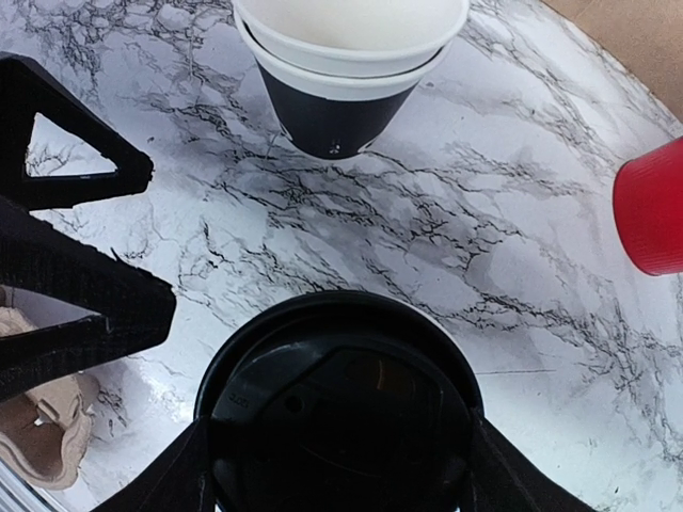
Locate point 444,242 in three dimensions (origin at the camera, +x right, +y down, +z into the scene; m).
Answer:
(0.071, -0.006, 0.225)

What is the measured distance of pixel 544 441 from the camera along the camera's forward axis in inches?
8.33

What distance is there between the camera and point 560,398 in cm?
21.6

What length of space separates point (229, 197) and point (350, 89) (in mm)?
123

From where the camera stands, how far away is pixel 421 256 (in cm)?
22.3

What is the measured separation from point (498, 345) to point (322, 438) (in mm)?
175

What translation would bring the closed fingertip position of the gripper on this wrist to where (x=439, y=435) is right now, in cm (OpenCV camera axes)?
(2.6, -0.5, -1.0)

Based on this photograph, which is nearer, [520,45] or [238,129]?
[238,129]

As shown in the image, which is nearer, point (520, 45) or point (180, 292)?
point (180, 292)

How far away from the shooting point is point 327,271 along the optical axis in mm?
219

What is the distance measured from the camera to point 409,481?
8.2cm

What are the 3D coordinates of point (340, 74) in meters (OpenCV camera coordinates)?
(0.003, -0.060, 0.114)

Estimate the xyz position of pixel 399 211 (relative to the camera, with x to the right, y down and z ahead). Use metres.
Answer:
(0.042, -0.026, 0.226)

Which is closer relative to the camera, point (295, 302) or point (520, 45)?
point (295, 302)

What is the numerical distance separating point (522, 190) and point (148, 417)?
295 mm

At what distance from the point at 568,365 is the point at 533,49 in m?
0.261

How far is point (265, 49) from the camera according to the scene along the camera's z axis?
11.8cm

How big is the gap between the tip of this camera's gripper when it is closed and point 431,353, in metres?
0.036

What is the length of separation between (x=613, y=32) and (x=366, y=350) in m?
0.389

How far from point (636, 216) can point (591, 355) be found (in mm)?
113

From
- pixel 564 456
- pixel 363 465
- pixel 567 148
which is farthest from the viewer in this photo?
pixel 567 148

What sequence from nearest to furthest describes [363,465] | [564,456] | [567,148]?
1. [363,465]
2. [564,456]
3. [567,148]

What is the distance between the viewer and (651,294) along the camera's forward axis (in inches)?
9.16

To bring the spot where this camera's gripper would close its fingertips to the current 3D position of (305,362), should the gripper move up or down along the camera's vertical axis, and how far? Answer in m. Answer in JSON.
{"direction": "up", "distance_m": 0.025}

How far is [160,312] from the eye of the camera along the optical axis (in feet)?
0.244

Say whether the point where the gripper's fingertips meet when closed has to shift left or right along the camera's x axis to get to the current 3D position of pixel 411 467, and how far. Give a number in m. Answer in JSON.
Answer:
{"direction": "right", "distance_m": 0.019}

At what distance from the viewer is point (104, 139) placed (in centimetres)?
12.2
